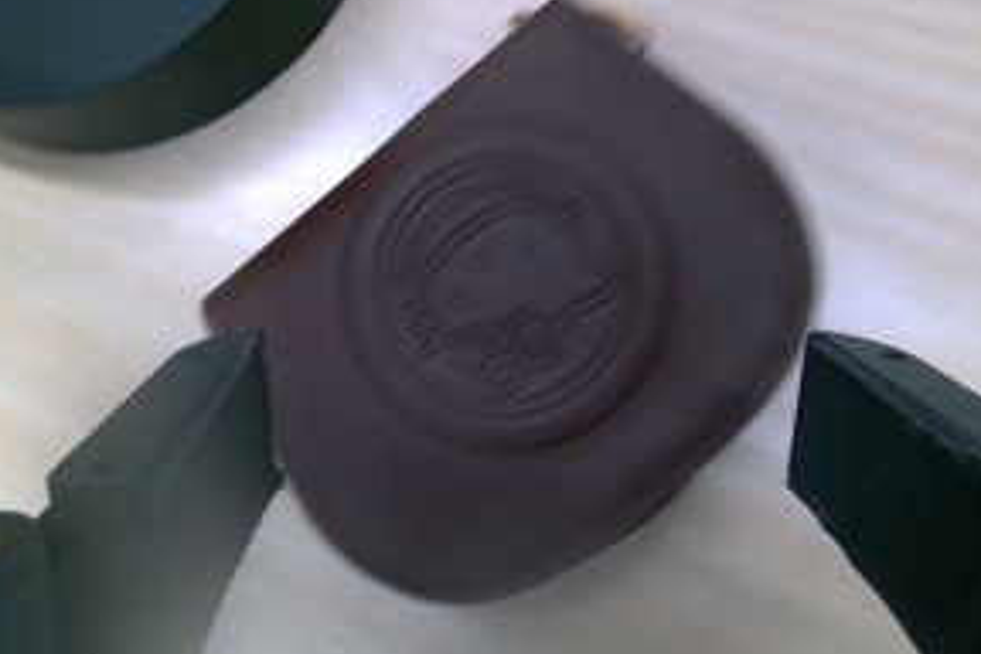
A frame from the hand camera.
Operator: Tell me how far into the scene the brown leather coin pouch located at (529,301) sits, measured from the camera. No need to be exact. Write numbers in words.
Robot: Fourteen centimetres.
Operator: The brown leather coin pouch located at (529,301): how wide? No need to be exact. Write numbers in words.
Robot: Ten centimetres.
